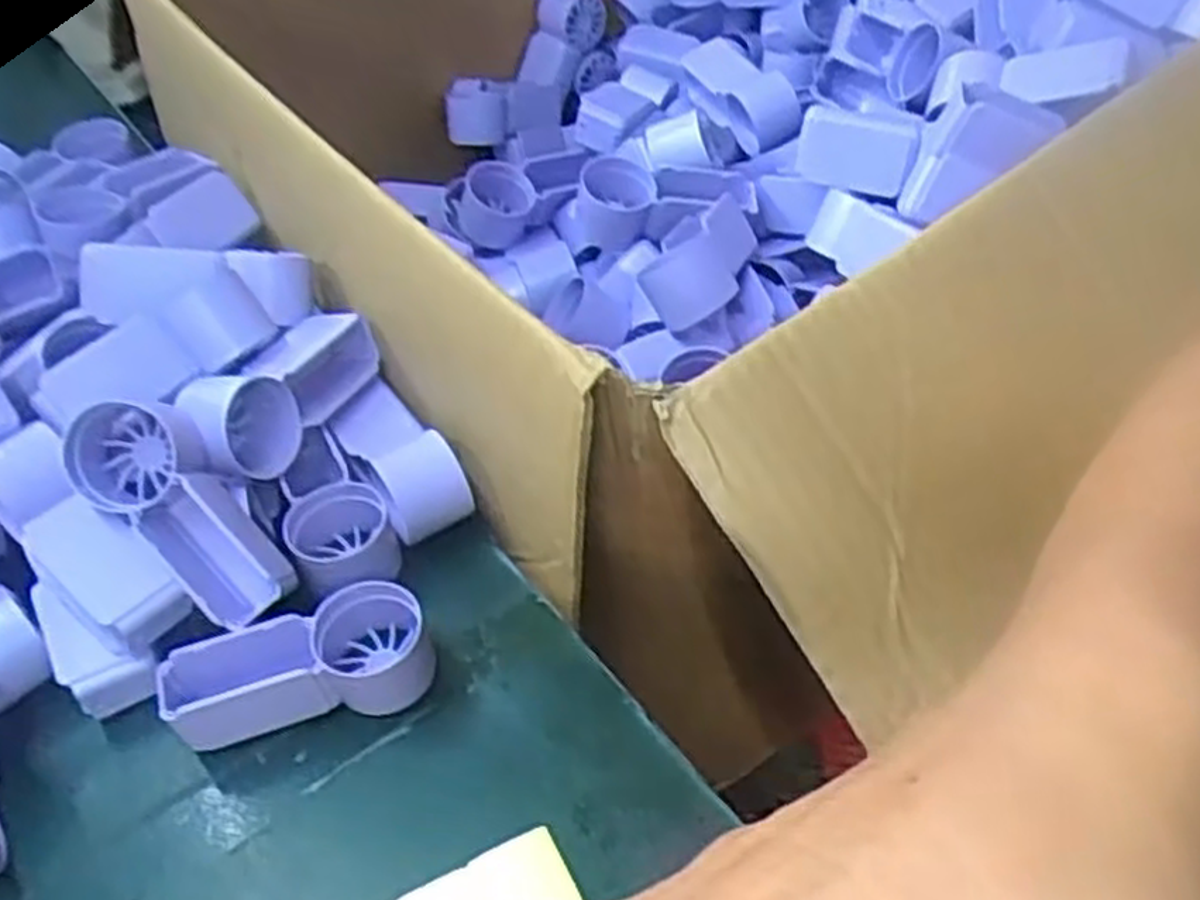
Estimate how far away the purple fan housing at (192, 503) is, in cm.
40.2
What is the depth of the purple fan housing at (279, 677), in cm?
39.7
